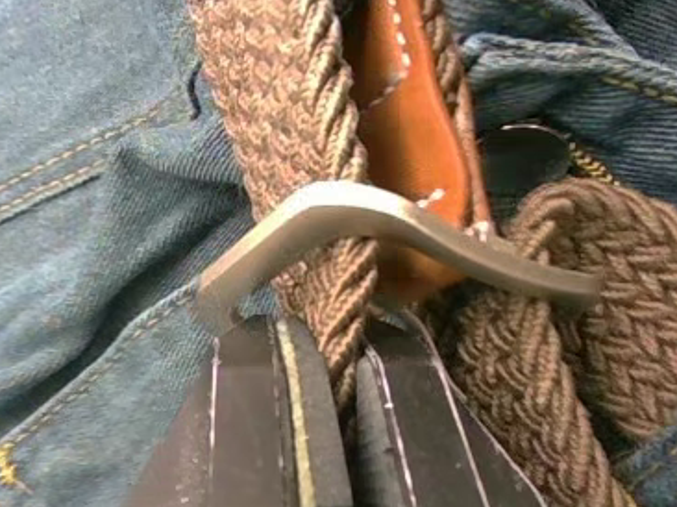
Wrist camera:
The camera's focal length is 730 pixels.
Q1. Ranking the buckle located at (389, 234) and point (605, 165) by distance from the camera, which comes out farther?
A1. point (605, 165)

Q2. Tell me whether point (398, 480) is closer to the camera than point (217, 12). Reply YES or NO.
A2. YES

Q3. Depth of point (489, 284) from the viewer? No need to be exact.
A3. 3 inches

Q4. which one closer to camera, point (119, 380) or point (233, 472)?
A4. point (233, 472)

